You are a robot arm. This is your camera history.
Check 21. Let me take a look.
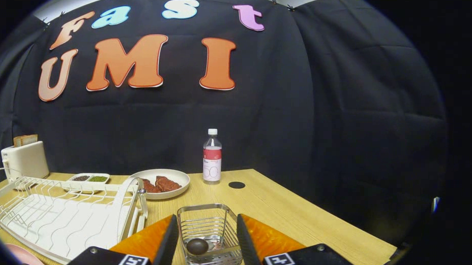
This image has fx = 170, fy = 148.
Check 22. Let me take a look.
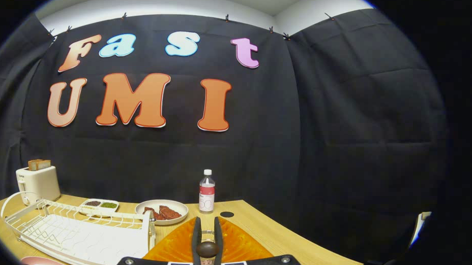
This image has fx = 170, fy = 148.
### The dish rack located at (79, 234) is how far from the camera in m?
About 0.190 m

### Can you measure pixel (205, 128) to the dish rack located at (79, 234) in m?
About 0.720 m

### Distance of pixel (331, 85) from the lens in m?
About 0.789 m

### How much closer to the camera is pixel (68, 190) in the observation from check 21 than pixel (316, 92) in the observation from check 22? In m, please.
0.609 m

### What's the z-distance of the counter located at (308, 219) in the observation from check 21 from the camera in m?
About 0.291 m

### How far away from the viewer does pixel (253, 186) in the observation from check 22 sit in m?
About 0.849 m

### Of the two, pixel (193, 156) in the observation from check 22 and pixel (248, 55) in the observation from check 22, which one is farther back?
Pixel (248, 55) in the observation from check 22

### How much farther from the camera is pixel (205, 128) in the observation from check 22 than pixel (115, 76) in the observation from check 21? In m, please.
0.256 m

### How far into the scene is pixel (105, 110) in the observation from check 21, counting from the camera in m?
About 0.531 m

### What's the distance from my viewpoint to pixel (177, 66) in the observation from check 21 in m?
About 0.632 m

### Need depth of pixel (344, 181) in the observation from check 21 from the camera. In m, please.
About 0.657 m

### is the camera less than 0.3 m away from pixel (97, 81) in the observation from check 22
No

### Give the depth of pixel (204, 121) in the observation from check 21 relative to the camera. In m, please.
About 0.687 m

